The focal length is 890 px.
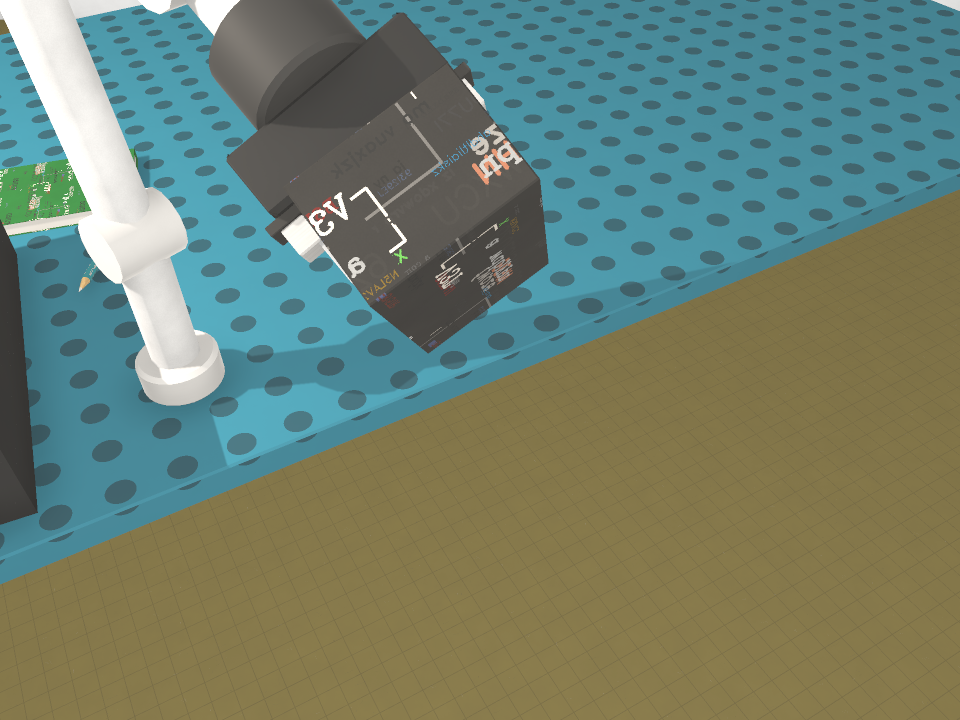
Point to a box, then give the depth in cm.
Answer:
(428, 210), 36.7 cm

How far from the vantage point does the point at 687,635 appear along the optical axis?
4.807 feet

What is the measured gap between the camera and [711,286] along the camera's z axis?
95.9 cm

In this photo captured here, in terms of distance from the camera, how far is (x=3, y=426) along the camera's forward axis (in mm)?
712

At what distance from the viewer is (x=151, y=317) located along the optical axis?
765 mm

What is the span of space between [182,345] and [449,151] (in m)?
0.502

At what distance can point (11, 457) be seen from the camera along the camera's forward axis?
2.318 ft

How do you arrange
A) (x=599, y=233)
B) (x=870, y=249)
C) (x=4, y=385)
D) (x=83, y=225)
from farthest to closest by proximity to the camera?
1. (x=870, y=249)
2. (x=599, y=233)
3. (x=4, y=385)
4. (x=83, y=225)

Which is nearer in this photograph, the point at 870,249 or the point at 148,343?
the point at 148,343

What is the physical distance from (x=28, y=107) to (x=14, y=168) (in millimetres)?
210

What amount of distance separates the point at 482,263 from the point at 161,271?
42.0cm

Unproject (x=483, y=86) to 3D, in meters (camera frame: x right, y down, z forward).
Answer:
(0.005, -0.394, 1.280)

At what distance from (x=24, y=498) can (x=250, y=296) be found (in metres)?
0.309

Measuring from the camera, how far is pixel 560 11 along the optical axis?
147.2 centimetres

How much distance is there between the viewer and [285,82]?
1.414 feet

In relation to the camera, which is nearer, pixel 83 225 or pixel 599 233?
pixel 83 225

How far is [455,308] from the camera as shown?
0.463 m

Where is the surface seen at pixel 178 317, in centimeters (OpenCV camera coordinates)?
(-26.4, -3.7, 77.9)
